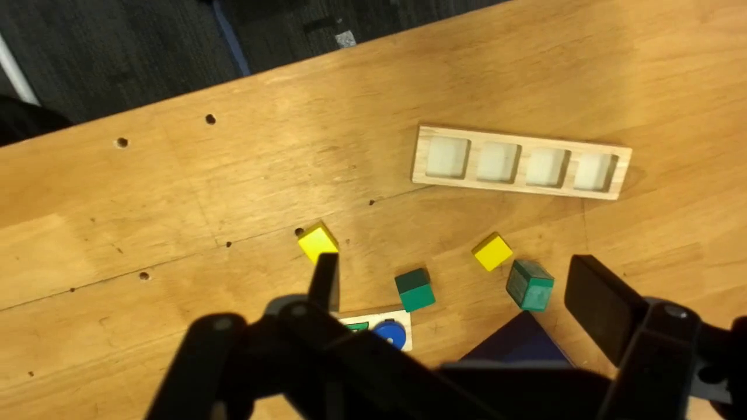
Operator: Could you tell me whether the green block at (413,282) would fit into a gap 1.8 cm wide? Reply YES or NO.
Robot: NO
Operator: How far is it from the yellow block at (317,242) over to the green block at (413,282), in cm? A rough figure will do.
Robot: About 10 cm
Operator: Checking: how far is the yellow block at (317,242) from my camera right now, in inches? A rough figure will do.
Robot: About 16 in
